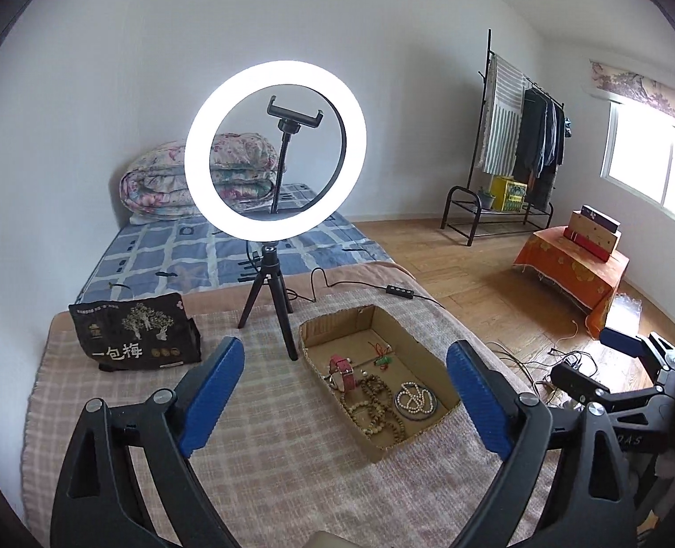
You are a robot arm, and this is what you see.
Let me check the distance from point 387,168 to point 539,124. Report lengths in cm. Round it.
Estimated: 138 centimetres.
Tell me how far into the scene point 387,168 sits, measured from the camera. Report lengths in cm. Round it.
It's roughly 188 centimetres from the lens.
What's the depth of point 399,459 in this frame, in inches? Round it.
Looks like 12 inches.
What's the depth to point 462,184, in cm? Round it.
About 221 centimetres from the camera.
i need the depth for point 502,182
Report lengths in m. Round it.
1.84 metres, roughly.
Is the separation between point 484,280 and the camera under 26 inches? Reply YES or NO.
NO
